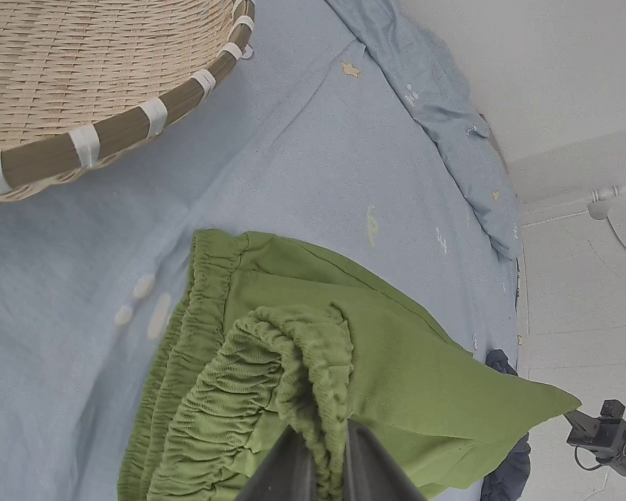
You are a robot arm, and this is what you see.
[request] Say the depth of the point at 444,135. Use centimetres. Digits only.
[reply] 52.0
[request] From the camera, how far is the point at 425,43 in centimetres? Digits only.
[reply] 52.7
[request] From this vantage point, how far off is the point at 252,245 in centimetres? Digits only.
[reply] 17.1
